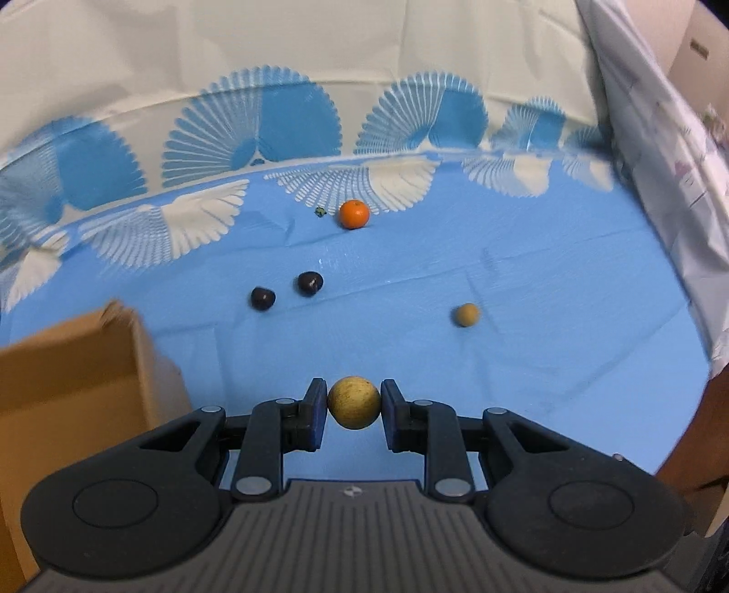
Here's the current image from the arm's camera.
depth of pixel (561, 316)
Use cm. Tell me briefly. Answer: Pixel (561, 316) appears at a camera distance of 40.3 cm.
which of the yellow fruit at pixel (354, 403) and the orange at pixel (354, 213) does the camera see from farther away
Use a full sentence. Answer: When the yellow fruit at pixel (354, 403) and the orange at pixel (354, 213) are compared by camera distance, the farther is the orange.
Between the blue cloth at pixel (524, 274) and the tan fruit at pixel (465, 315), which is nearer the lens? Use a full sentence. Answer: Of the tan fruit at pixel (465, 315) and the blue cloth at pixel (524, 274), the lower depth value goes to the tan fruit.
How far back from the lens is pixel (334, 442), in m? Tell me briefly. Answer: The camera is separated from pixel (334, 442) by 0.295 m.
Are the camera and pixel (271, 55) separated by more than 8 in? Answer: Yes.
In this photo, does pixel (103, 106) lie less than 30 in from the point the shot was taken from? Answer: Yes.
